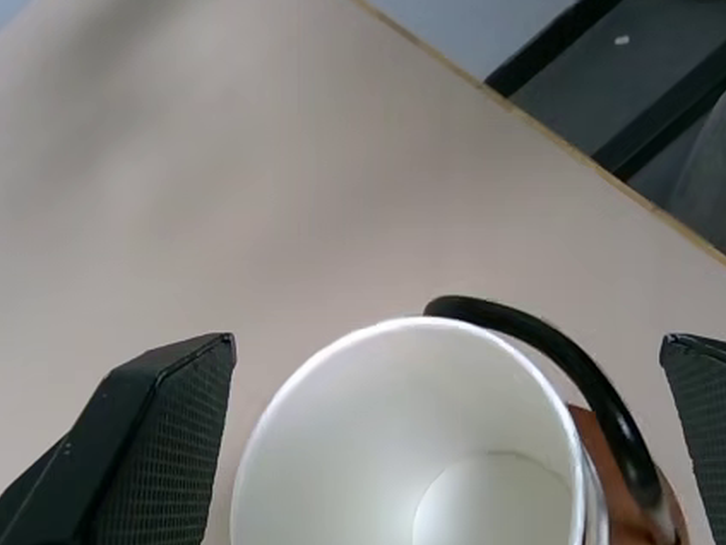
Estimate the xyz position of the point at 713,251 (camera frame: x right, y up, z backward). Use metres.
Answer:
(0.132, 0.008, -0.251)

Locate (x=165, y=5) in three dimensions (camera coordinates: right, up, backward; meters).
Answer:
(-0.133, 0.179, -0.463)

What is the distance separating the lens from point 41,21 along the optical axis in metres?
0.53

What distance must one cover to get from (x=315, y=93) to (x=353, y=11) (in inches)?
2.16

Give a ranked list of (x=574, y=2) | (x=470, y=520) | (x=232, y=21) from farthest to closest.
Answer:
(x=574, y=2) → (x=232, y=21) → (x=470, y=520)

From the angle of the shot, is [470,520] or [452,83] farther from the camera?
[452,83]

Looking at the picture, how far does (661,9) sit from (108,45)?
883 millimetres

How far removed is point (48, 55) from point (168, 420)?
19.76 inches

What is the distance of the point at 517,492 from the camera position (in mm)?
204

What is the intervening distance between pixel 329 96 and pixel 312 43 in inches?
1.70

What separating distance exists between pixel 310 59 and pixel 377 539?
0.900 ft

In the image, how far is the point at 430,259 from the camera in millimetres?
299

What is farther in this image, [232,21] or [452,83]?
[232,21]

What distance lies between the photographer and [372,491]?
195 mm

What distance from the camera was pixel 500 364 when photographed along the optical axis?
15.7 cm

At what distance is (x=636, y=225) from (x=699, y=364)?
0.620ft

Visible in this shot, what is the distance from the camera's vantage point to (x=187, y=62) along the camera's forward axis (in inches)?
16.92

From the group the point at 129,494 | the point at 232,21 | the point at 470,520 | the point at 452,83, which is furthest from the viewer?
the point at 232,21

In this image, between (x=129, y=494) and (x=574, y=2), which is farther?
(x=574, y=2)

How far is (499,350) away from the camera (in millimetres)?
152

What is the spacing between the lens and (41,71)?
19.38 inches

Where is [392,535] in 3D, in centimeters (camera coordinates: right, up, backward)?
(0.9, -8.0, -20.2)

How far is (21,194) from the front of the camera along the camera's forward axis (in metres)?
0.44
